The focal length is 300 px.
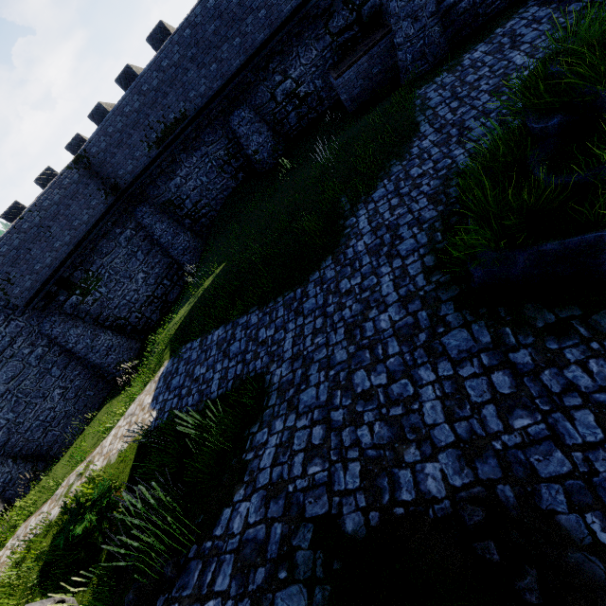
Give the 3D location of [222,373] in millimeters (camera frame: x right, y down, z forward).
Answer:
(-2340, 2039, 8758)

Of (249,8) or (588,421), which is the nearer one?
(588,421)

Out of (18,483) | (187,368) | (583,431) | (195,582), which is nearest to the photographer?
(583,431)

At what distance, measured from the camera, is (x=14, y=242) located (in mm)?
15539

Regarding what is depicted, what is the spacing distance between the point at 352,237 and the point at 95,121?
2018 centimetres

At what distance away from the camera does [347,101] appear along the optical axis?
1384 centimetres

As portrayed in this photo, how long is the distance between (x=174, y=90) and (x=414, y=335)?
16.4 metres

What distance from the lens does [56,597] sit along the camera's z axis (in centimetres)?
635

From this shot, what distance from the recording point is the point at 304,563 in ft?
11.9

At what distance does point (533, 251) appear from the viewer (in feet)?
14.2

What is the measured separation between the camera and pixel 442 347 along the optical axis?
4816 millimetres

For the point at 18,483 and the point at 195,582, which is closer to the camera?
the point at 195,582

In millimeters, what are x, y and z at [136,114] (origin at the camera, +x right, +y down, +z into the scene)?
(-8312, -9449, 15156)

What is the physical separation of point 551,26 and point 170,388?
15462 millimetres

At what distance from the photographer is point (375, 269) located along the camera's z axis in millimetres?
7008

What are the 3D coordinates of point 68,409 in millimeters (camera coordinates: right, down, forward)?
(-14466, 6575, 18703)

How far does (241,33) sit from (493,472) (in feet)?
57.9

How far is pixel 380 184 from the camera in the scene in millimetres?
9070

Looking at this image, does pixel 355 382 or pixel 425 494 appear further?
pixel 355 382

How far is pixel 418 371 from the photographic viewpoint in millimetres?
4816

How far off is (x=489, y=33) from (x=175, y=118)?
13.8 metres

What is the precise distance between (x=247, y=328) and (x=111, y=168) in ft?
47.4

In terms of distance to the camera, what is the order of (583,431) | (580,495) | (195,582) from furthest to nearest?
1. (195,582)
2. (583,431)
3. (580,495)
